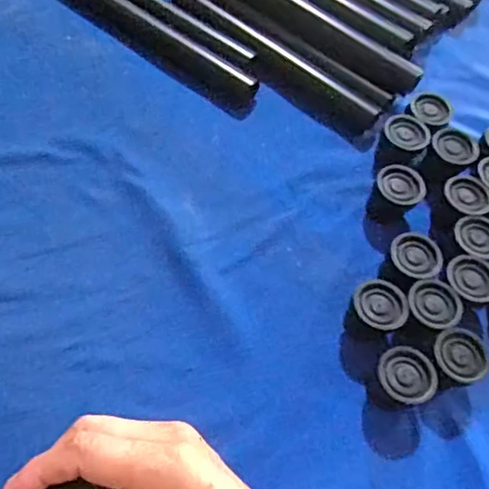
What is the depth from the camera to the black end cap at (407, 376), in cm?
37.1
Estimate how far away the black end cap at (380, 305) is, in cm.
39.1
